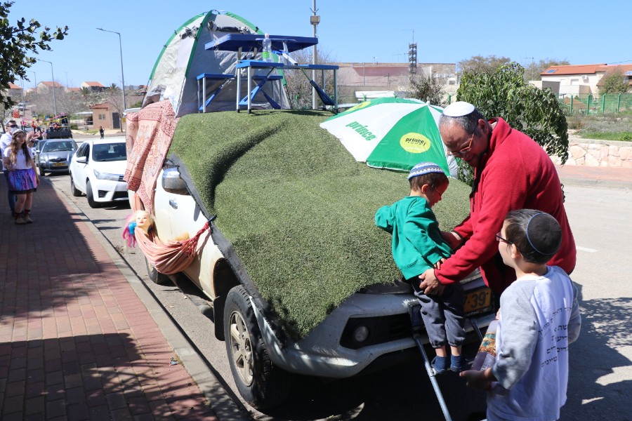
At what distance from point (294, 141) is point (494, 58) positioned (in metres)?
57.3

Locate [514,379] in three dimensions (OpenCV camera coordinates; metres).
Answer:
(0.82, 0.70, 2.20)

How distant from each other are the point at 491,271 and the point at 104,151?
1328cm

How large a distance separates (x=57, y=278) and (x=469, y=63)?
53.2m

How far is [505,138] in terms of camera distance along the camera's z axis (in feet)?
9.30

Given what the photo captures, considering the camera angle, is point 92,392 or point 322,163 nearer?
point 92,392

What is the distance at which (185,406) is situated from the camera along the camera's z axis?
3713mm

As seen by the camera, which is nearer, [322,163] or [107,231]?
[322,163]

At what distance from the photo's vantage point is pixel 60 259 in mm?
7895

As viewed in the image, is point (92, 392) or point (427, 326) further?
point (92, 392)

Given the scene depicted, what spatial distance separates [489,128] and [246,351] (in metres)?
2.25

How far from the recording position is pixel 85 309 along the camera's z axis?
566 cm

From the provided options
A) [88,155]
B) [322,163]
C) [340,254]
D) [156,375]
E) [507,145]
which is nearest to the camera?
[507,145]

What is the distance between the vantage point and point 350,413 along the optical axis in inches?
151

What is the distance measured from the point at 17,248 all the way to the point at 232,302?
6.36 metres

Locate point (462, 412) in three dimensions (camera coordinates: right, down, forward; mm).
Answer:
(1034, 1430, 3762)

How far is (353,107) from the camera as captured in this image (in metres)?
6.12

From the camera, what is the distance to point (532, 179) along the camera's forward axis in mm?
2717

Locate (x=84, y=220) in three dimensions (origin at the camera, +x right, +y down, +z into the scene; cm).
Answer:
(-493, 22, 1135)

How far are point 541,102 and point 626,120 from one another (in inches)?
991

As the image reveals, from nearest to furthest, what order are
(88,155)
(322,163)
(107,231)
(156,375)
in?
(156,375) < (322,163) < (107,231) < (88,155)

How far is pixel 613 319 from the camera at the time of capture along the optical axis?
5.35 metres

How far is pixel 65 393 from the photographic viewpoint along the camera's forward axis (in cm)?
385
